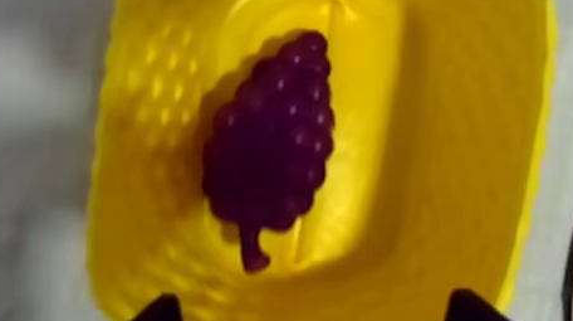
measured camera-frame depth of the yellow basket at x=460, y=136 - 26.0 centimetres.
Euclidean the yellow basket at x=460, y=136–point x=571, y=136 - 11.2 centimetres.
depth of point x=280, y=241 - 29.3 centimetres.
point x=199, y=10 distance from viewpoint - 24.6 centimetres.
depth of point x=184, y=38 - 24.1 centimetres.
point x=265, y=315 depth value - 26.1 centimetres.
